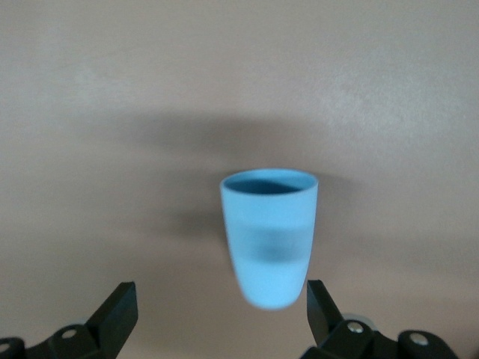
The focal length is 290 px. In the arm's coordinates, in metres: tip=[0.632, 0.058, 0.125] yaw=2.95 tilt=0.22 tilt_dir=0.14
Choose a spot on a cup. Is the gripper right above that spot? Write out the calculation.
Cup: pixel (270, 235)
Where the gripper would land: (243, 243)
Error right in the picture ≈ 0.021 m
Error up in the picture ≈ 0.010 m
Picture right, in the arm's axes = (cos(yaw), sin(yaw)) = (cos(2.95), sin(2.95)) = (-0.982, 0.190)
Picture up, in the arm's axes = (-sin(yaw), cos(yaw)) = (-0.190, -0.982)
Move = error right × picture right + error up × picture up = 0.021 × (-0.982, 0.190) + 0.010 × (-0.190, -0.982) = (-0.023, -0.006) m
Target = tip + move = (0.632, 0.058) + (-0.023, -0.006) = (0.609, 0.052) m
Length of the move = √((-0.023)² + (-0.006)²) = 0.024 m
Lined up (within 0.02 m)? 0.024 ≥ 0.02, so no
